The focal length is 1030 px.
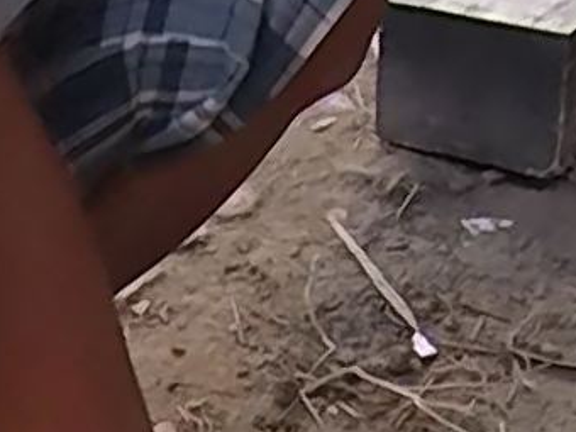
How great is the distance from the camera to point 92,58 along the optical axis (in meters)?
0.377

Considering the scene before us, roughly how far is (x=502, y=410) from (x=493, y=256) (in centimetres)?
20.1

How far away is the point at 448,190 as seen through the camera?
100.1cm

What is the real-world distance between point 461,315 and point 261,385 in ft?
0.573

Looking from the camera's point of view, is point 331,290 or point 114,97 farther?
point 331,290

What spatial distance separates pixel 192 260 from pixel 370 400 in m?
0.236

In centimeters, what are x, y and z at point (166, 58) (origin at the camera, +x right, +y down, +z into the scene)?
(-4.2, -5.5, 37.8)

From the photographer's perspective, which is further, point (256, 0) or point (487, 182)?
point (487, 182)

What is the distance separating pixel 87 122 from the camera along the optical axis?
1.286ft

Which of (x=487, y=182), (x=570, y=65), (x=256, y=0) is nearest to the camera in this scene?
(x=256, y=0)

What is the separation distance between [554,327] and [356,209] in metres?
0.232

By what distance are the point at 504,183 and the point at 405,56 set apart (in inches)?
6.14

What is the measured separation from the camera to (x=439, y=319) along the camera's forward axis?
80.9 cm

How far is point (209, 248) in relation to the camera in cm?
90.1

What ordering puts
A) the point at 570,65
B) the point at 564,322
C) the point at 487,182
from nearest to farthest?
the point at 564,322 < the point at 570,65 < the point at 487,182

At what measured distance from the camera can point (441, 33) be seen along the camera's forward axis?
98.0 centimetres

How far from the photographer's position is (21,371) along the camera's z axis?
0.320 m

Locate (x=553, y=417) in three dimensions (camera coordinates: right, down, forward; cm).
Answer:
(18.7, 14.1, 70.7)

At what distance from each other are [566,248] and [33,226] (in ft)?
2.168

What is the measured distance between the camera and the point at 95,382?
33.1 centimetres

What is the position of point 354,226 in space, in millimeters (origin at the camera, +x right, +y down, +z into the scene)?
(61, 10, 928)

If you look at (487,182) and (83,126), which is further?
(487,182)

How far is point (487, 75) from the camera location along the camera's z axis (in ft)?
3.167
